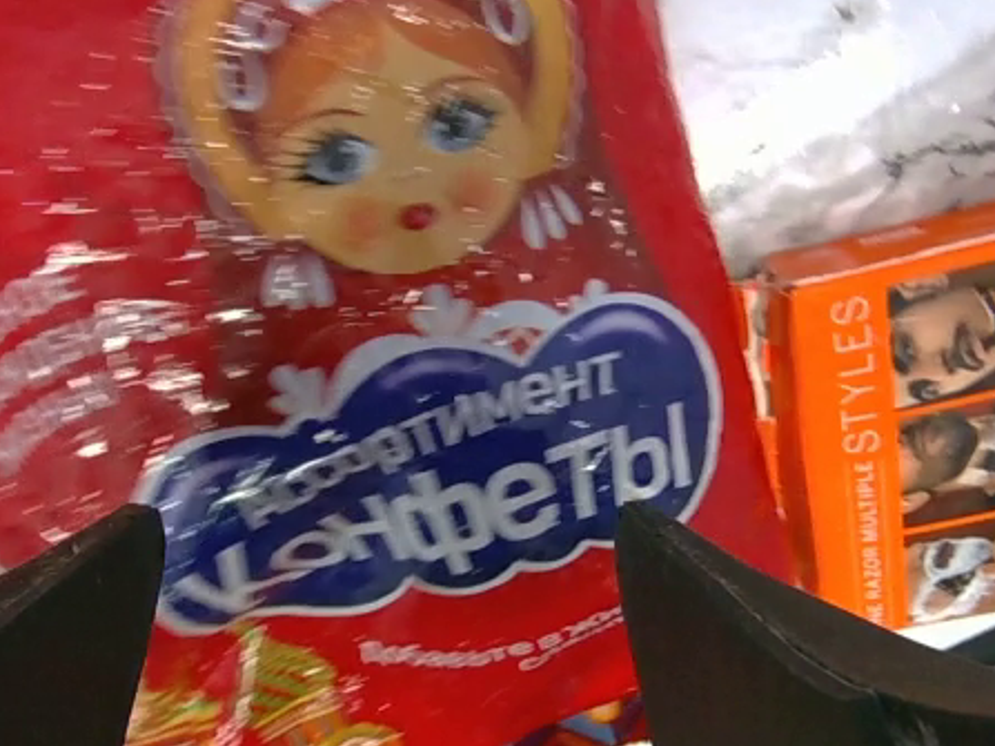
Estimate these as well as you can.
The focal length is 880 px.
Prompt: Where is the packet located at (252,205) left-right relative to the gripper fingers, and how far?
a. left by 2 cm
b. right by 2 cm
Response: a

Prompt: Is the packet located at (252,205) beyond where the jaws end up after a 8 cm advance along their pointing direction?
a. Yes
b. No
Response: b

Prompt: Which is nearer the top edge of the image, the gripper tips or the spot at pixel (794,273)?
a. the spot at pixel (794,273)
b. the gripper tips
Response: a

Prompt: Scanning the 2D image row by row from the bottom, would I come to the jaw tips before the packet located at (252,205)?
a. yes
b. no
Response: a

